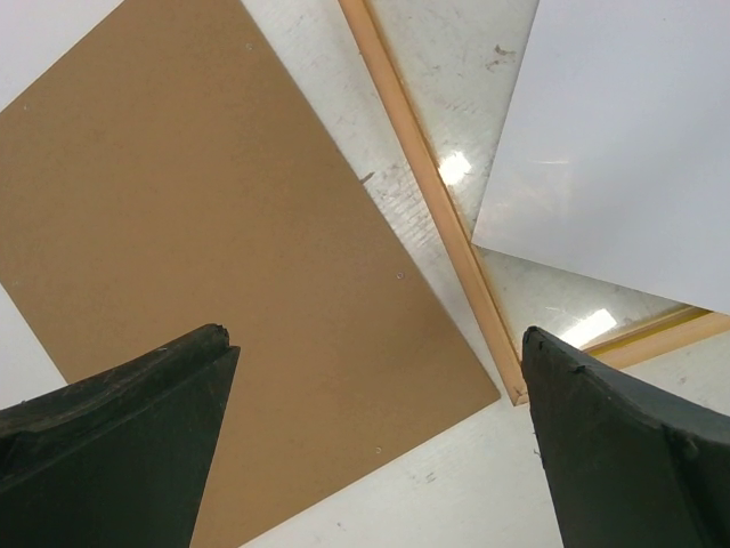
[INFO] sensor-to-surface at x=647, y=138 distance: 320 mm.
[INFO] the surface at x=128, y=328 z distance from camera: 415 mm.
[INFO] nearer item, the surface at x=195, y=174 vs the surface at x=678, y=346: The surface at x=678, y=346.
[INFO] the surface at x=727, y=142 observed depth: 310 mm.
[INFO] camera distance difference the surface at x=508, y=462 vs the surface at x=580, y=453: 263 mm.
